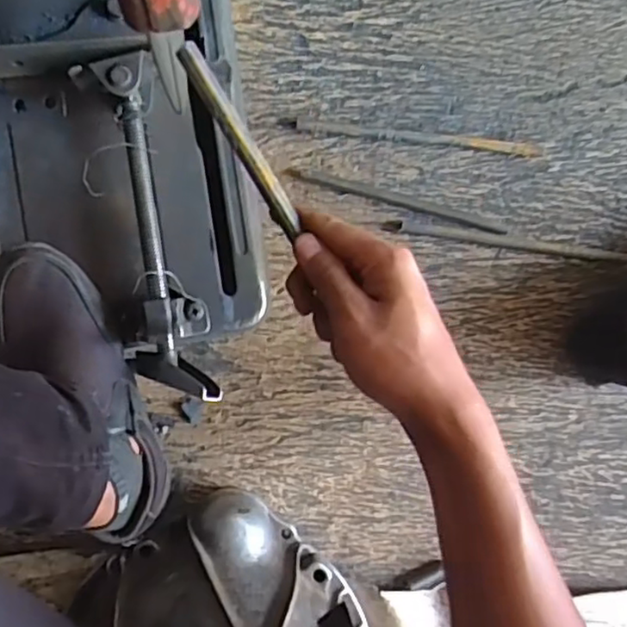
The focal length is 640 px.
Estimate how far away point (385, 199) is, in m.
0.65
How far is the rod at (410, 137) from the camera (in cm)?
65.2
